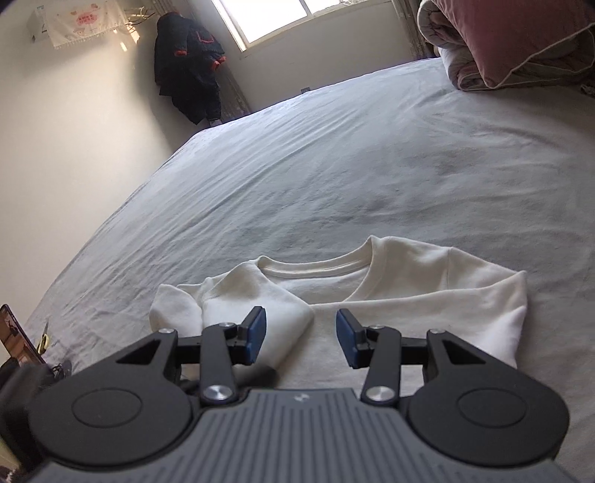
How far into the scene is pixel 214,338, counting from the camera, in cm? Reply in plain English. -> Pixel 214,338 sits about 8.5 centimetres away.
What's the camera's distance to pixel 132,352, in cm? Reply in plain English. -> The depth is 7.0 centimetres.
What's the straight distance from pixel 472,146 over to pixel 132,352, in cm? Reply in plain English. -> Roughly 43.2 centimetres.
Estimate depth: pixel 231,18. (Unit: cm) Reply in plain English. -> Estimated at 186.2 centimetres.
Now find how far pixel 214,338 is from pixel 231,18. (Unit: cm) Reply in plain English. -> Approximately 285.8 centimetres.
